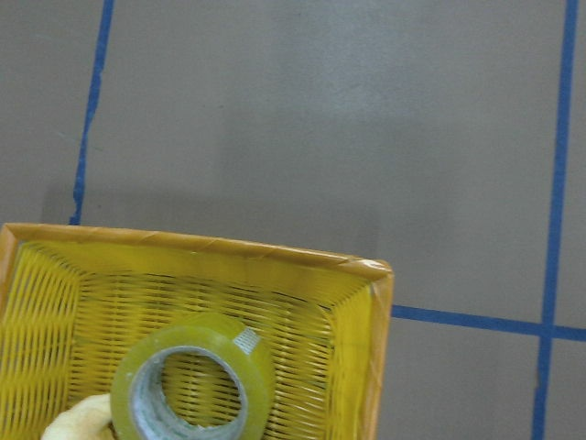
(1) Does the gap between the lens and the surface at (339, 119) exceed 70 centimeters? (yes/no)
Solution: no
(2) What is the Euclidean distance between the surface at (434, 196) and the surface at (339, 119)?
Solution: 10.3 centimeters
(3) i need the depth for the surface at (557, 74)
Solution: 35.2 centimeters
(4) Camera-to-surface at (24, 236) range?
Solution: 30.7 centimeters
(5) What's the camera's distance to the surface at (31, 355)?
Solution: 32.3 centimeters
